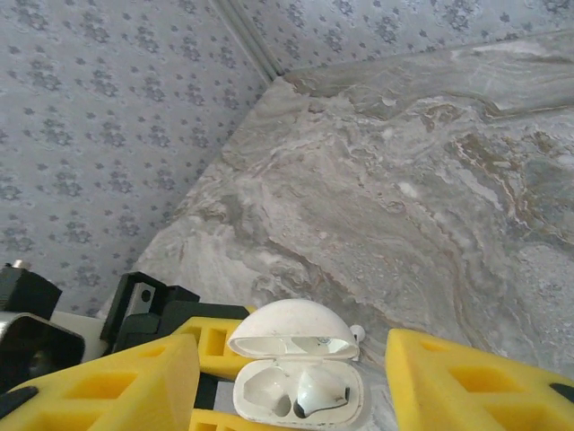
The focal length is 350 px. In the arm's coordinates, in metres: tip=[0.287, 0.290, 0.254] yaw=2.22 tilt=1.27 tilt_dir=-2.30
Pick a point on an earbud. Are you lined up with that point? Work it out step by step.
Earbud: pixel (321, 391)
Where the gripper would land if lowered vertically: (344, 385)
Gap right in the image ≈ -0.008 m
Gap up in the image ≈ -0.002 m
Image right, in the arm's axes = (cos(yaw), sin(yaw)) = (cos(2.22), sin(2.22)) = (-0.605, 0.797)
Image up, in the arm's axes = (-sin(yaw), cos(yaw)) = (-0.797, -0.605)
Move = gap right × image right + gap up × image up = -0.008 × (-0.605, 0.797) + (-0.002) × (-0.797, -0.605) = (0.006, -0.005) m
Goal = tip + move = (0.287, 0.290) + (0.006, -0.005) = (0.293, 0.285) m
Distance to move = √(0.006² + (-0.005)²) = 0.008 m
Lined up (within 0.02 m)? 0.008 < 0.02, so yes
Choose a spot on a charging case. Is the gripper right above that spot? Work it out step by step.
Charging case: pixel (291, 336)
Where the gripper would land if lowered vertically: (344, 385)
Gap right in the image ≈ -0.010 m
Gap up in the image ≈ 0.012 m
Image right, in the arm's axes = (cos(yaw), sin(yaw)) = (cos(2.22), sin(2.22)) = (-0.605, 0.797)
Image up, in the arm's axes = (-sin(yaw), cos(yaw)) = (-0.797, -0.605)
Move = gap right × image right + gap up × image up = -0.010 × (-0.605, 0.797) + 0.012 × (-0.797, -0.605) = (-0.004, -0.015) m
Goal = tip + move = (0.287, 0.290) + (-0.004, -0.015) = (0.283, 0.275) m
Distance to move = √((-0.004)² + (-0.015)²) = 0.016 m
Lined up (within 0.02 m)? 0.016 < 0.02, so yes
